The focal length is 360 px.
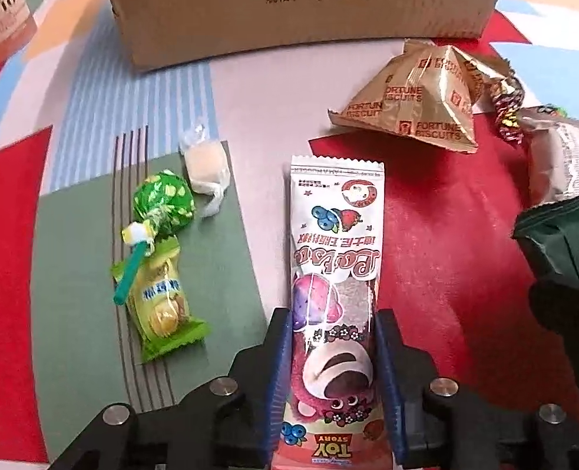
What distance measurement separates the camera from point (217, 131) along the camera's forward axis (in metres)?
0.172

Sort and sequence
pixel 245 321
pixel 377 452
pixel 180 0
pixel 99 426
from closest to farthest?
pixel 99 426
pixel 377 452
pixel 245 321
pixel 180 0

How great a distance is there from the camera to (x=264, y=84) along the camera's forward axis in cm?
18.6

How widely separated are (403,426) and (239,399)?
3.7cm

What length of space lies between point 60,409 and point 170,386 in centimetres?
5.5

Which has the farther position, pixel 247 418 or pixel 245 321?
pixel 245 321

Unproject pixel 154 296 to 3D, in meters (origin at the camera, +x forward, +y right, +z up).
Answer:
(0.122, -0.048, -0.022)

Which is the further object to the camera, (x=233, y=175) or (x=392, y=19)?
(x=392, y=19)

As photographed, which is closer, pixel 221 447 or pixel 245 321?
pixel 221 447

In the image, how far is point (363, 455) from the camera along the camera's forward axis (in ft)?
0.337

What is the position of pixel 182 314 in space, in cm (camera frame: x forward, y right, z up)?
(12.1, -3.8, -2.8)

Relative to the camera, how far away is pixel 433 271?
13.5 centimetres

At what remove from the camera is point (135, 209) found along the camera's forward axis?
135 mm

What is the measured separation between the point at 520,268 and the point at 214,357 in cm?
13.0

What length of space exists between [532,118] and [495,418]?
0.141 m

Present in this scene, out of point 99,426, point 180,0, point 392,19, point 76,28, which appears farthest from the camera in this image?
point 76,28

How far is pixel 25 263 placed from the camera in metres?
0.146

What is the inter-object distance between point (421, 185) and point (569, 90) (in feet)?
0.532

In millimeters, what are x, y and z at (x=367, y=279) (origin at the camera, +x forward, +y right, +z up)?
(122, 27, -15)

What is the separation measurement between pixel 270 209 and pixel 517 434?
0.121 meters

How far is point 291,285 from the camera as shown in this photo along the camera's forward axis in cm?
12.6

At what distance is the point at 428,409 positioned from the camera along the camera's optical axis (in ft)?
0.233

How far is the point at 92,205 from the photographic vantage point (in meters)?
0.158
